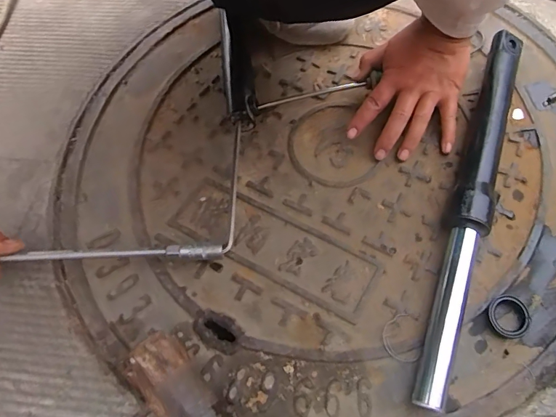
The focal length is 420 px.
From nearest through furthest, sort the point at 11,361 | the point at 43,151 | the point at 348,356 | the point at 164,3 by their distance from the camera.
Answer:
the point at 348,356
the point at 11,361
the point at 43,151
the point at 164,3

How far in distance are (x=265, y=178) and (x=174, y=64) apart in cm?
21.3

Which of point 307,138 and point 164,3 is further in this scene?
point 164,3

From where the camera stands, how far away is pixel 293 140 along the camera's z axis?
0.474 metres

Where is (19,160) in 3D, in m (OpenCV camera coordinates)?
(-0.277, -0.055, 0.519)

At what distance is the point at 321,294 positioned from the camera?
0.394m

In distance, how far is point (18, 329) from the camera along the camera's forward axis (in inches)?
16.92

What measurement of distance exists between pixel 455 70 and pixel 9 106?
52.1 cm

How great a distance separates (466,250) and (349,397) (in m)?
0.161

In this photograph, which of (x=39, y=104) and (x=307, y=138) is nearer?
(x=307, y=138)

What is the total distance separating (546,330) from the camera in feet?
1.119

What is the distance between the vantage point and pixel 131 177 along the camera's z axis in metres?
0.489

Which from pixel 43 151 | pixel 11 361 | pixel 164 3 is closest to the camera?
pixel 11 361

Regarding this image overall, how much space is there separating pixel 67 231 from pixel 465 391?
407mm

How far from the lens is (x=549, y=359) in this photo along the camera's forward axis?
1.076ft

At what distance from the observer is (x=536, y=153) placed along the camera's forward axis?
412 millimetres

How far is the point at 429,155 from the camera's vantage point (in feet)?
1.435

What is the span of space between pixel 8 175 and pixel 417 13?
51.9 centimetres

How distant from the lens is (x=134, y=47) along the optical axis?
0.576m

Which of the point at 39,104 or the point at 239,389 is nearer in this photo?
the point at 239,389

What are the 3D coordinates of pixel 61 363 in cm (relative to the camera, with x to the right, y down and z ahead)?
(-18.0, 13.2, 40.9)

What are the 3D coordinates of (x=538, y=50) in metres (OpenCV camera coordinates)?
(0.327, -0.199, 0.468)

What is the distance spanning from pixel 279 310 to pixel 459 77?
11.89 inches
